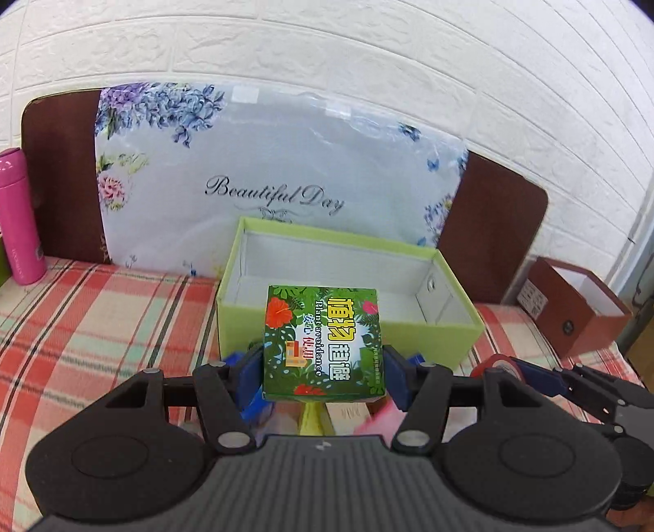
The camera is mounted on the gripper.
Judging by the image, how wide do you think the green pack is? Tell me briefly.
About 5.5 centimeters, judging by the image.
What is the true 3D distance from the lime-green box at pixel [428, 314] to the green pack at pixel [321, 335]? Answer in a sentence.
That's roughly 31.8 centimeters.
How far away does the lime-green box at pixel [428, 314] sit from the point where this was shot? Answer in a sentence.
Its depth is about 41.8 centimeters.
